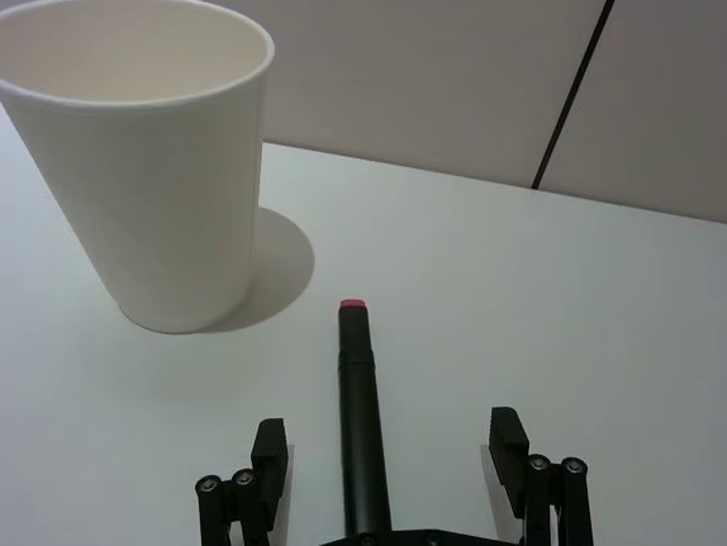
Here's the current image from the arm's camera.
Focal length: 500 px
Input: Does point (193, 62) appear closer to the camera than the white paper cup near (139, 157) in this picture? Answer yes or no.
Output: no
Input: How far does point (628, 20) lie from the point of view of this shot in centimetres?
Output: 25.1
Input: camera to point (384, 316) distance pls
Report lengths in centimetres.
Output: 24.6
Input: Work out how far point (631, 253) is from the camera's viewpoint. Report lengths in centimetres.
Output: 29.1
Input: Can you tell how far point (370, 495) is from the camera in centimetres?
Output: 16.5
